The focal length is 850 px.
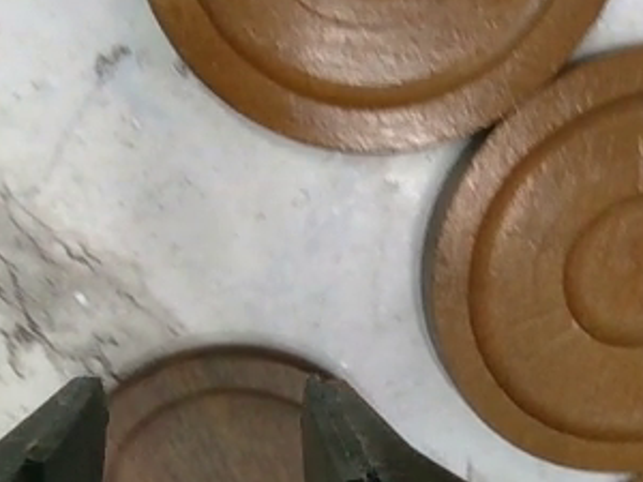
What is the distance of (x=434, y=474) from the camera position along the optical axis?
0.10 metres

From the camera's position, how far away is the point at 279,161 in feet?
0.68

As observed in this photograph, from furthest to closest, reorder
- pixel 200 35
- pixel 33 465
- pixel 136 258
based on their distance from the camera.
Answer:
pixel 136 258, pixel 200 35, pixel 33 465

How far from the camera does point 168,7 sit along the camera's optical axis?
0.18 m

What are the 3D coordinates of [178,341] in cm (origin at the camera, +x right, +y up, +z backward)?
(-3.7, -2.6, -21.4)

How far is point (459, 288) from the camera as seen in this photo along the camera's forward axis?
0.21 metres

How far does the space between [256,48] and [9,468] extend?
0.12 m

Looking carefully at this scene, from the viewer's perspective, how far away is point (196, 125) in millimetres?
201

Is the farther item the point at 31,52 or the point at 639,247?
the point at 639,247

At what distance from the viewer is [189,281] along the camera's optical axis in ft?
0.69

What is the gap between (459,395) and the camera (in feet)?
0.71

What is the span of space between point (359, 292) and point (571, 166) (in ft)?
0.19

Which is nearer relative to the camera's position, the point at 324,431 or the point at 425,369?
the point at 324,431

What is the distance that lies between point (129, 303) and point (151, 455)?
41 mm

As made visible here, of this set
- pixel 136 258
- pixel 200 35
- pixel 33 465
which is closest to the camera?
pixel 33 465

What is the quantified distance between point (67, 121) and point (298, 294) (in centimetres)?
7.1

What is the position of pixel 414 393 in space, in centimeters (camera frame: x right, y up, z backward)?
(2.4, -4.1, -22.6)

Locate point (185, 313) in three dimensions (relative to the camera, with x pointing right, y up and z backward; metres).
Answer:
(-0.035, -0.019, -0.212)

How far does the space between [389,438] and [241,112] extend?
0.10 m

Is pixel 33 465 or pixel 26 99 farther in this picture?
pixel 26 99

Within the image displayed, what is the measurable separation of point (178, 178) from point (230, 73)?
30mm

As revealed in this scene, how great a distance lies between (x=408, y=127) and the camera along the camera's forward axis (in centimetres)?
19.7

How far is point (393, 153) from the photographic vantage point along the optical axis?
209 mm
